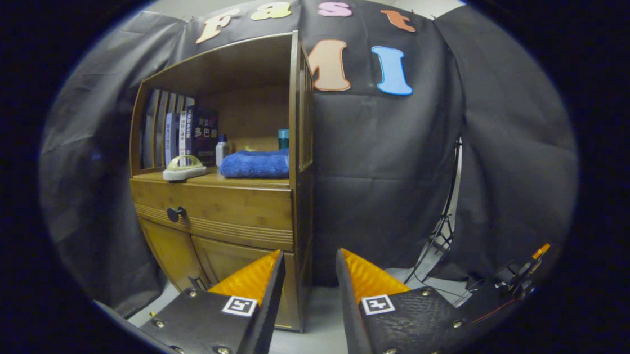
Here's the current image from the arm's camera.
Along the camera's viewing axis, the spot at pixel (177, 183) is 35.8 cm out.
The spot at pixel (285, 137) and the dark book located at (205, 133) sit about 34.6 cm from each other.
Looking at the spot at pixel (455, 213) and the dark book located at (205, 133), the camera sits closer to the dark book located at (205, 133).
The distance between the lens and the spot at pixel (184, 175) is 37.1 cm.
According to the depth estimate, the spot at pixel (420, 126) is 69.6 cm from the camera.
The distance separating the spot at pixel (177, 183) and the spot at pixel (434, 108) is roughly 102.0 cm.
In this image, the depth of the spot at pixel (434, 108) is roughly 67.0 cm.
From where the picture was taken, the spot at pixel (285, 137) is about 62.3 cm away.
